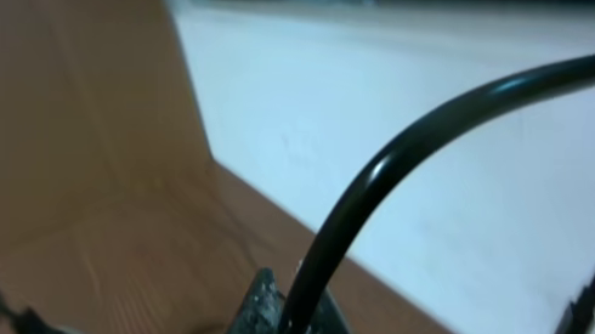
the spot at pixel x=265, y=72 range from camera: 62.0 cm.
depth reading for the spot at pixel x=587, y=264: 33.3 cm.
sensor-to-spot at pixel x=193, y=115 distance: 91.2 cm.
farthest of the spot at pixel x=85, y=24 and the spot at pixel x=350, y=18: The spot at pixel x=85, y=24.
